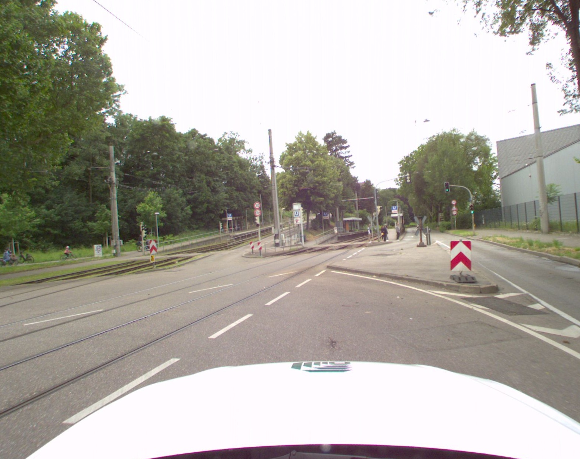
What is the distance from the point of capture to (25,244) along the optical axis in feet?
146

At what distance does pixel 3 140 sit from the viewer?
22651 millimetres

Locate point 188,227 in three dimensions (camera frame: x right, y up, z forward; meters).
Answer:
(-15.58, 0.30, 57.67)

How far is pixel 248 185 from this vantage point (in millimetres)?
72784

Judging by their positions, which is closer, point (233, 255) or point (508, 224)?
point (233, 255)

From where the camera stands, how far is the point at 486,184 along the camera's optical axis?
61.2m

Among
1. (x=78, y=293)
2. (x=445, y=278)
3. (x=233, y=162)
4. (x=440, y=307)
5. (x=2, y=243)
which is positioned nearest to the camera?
(x=440, y=307)

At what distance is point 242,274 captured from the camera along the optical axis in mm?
14759

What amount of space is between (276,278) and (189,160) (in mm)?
51885

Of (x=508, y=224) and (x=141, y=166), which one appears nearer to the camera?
(x=508, y=224)

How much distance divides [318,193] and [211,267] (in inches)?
1229

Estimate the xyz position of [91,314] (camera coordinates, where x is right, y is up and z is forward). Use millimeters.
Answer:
(-4457, -1889, 8582)

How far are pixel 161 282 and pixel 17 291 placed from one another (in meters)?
5.94

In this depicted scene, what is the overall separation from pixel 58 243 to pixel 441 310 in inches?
2055

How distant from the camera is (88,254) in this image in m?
39.3

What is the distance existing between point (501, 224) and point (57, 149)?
43.0 metres

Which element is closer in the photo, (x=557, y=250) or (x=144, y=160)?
(x=557, y=250)

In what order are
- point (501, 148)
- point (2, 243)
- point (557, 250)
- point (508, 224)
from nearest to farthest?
point (557, 250) < point (508, 224) < point (2, 243) < point (501, 148)

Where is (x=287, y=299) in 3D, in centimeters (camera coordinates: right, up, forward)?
(-2, -153, 811)

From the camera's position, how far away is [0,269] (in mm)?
28363

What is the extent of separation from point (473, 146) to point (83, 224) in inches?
2210

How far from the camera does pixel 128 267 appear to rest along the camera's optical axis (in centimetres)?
2664

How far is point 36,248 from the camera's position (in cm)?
4506
